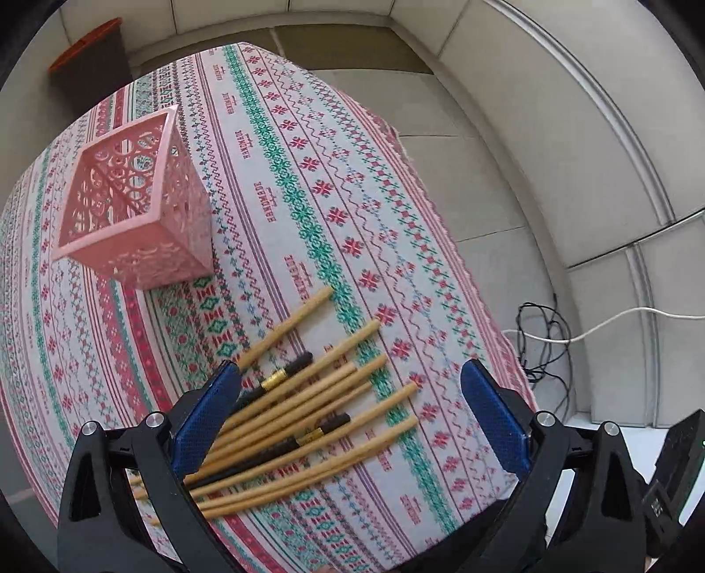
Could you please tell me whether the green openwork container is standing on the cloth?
It is on the cloth, but it's pink.

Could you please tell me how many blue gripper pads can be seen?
Two blue pads

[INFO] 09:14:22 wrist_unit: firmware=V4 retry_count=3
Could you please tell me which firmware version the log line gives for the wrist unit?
The log line gives the wrist unit's firmware version as V4.

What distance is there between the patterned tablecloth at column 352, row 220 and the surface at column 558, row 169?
22 in.

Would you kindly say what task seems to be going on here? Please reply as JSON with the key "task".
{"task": "picking up sticks and pens from the table, probably to put them in the holder"}

